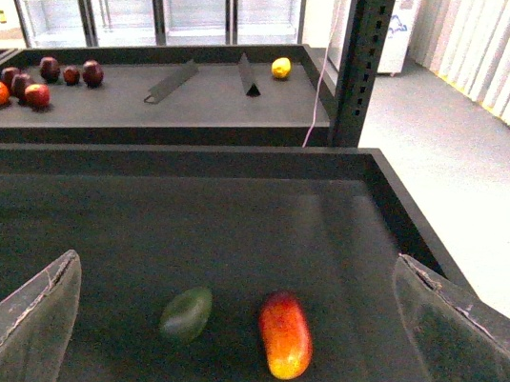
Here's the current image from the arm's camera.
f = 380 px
Operator: Teleop here, how wide is the green fruit so I can set the jaws? A rough figure will do. Reply in plain English.
Robot: Close to 6 cm.
